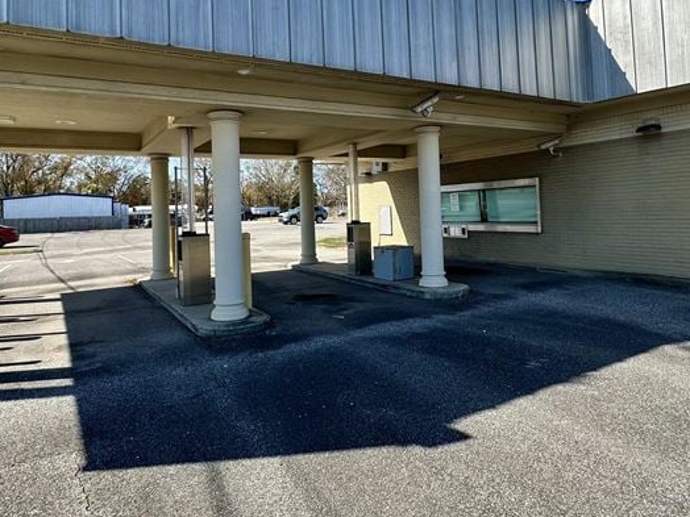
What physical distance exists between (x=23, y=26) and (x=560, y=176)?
1082 cm

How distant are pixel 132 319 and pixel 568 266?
9.41m

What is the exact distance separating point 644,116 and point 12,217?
1675 inches

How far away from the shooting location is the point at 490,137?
1212cm

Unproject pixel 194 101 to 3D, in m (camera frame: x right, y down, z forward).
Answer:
(-2.11, -2.21, 6.55)

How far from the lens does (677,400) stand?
461cm

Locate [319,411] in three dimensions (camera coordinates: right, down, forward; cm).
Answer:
(-24, 129, 457)

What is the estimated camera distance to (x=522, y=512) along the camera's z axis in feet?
10.1

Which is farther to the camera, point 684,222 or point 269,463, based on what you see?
point 684,222

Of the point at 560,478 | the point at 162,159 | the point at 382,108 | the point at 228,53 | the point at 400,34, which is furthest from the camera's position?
the point at 162,159

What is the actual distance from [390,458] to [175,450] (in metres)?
1.61

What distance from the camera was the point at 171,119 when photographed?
767cm

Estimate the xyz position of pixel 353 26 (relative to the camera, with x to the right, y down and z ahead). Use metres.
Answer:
(0.11, -3.26, 6.47)

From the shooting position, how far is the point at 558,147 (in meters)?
11.4

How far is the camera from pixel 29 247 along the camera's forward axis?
2450cm

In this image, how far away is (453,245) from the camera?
15.2 meters

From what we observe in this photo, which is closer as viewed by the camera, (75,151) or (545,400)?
(545,400)

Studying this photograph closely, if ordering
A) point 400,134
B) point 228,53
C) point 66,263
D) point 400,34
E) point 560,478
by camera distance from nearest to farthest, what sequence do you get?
point 560,478 < point 228,53 < point 400,34 < point 400,134 < point 66,263

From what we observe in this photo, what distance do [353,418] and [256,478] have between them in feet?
3.55

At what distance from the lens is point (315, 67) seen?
6341mm

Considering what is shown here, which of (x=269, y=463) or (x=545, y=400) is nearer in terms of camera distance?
(x=269, y=463)

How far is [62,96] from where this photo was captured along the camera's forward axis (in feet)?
20.2

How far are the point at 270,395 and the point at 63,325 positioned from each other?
5003 mm
